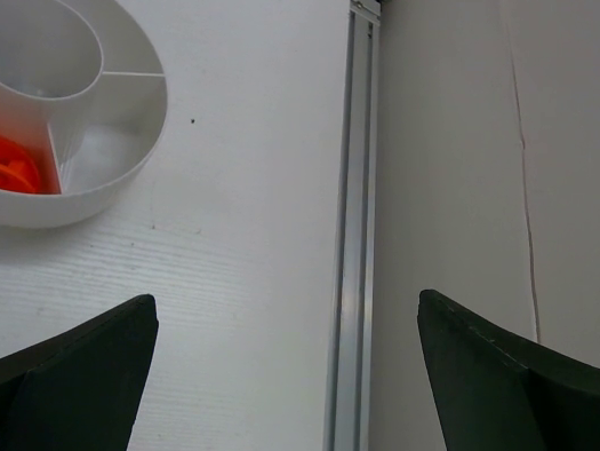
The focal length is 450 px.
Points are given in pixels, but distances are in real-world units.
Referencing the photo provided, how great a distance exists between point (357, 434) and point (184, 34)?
413mm

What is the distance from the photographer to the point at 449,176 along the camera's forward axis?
1.535ft

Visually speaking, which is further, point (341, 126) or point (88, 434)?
point (341, 126)

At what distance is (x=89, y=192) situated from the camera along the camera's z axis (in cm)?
26.2

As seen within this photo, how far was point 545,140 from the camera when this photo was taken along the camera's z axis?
394 millimetres

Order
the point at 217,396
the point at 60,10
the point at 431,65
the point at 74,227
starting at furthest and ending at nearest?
the point at 431,65 → the point at 217,396 → the point at 74,227 → the point at 60,10

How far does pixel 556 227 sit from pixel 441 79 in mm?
230

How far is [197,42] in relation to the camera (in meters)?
0.428

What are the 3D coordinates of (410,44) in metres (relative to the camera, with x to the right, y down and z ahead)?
(0.140, -0.229, 0.577)

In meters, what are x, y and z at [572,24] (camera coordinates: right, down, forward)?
(0.240, -0.177, 0.400)

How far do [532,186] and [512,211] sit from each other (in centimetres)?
2.7

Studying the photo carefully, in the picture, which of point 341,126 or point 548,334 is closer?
point 548,334

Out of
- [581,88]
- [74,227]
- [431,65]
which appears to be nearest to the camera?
[74,227]

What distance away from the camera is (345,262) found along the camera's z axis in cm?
47.6

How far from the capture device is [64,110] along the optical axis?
0.247m

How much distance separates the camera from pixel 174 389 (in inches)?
13.19

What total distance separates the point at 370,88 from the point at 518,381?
536mm

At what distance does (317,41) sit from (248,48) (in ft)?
0.313

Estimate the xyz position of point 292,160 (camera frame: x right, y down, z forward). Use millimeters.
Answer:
(-8, -64, 452)

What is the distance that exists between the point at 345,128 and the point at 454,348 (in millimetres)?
437

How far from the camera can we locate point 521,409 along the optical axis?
77 mm

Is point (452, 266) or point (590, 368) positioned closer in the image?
point (590, 368)

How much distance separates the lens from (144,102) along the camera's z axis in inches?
11.75
